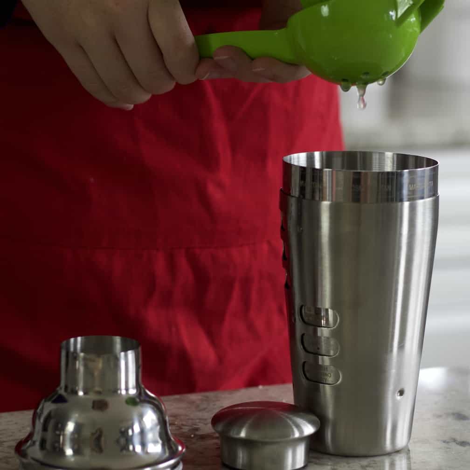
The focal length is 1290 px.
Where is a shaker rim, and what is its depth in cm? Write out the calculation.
Pixel: (372, 169)
Opposite edges: (282, 160), (437, 164)
Apparent size = √((437 - 282)² + (164 - 160)²) = 155 px
Physical size ≈ 9.3 cm
Distance from the camera = focal length × physical size / apparent size = 1290 × 9.3 / 155 = 77.4 cm
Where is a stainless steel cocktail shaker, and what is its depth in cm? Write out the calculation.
Pixel: (358, 290)
Opposite edges: (358, 152), (358, 455)
Apparent size = 455 - 152 = 303 px
Physical size ≈ 17.2 cm
Distance from the camera = focal length × physical size / apparent size = 1290 × 17.2 / 303 = 73.2 cm
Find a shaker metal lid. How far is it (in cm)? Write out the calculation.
Pixel: (265, 422)
Opposite edges: (212, 420), (318, 423)
Apparent size = √((318 - 212)² + (423 - 420)²) = 106 px
Physical size ≈ 5.9 cm
Distance from the camera = focal length × physical size / apparent size = 1290 × 5.9 / 106 = 71.8 cm
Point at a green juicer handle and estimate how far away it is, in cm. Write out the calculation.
Pixel: (250, 44)
Opposite edges: (196, 41), (292, 48)
Apparent size = √((292 - 196)² + (48 - 41)²) = 96 px
Physical size ≈ 6.0 cm
Distance from the camera = focal length × physical size / apparent size = 1290 × 6.0 / 96 = 80.6 cm
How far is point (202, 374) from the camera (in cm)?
100.9
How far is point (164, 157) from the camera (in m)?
0.953
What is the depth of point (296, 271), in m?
0.742
